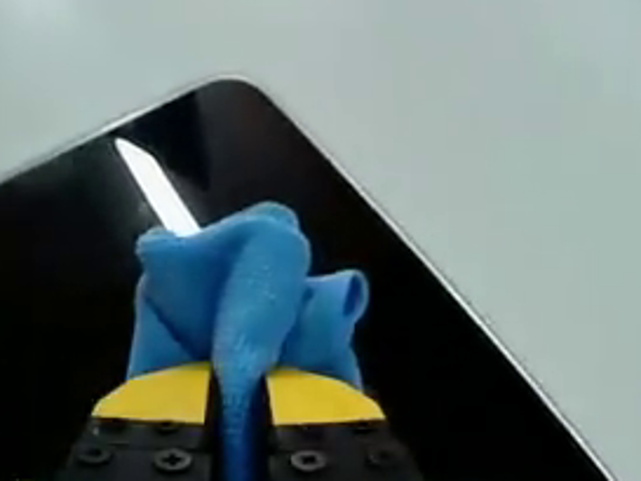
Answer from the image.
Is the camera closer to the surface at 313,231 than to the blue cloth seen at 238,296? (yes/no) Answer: No
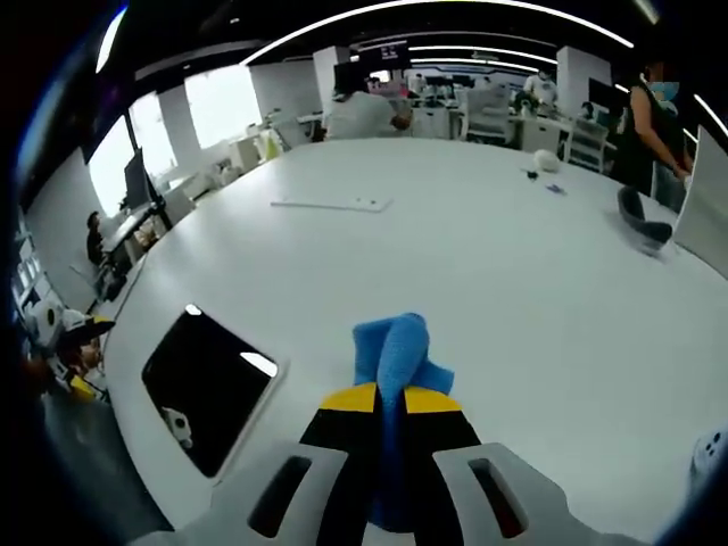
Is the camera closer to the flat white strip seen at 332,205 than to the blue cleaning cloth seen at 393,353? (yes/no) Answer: No
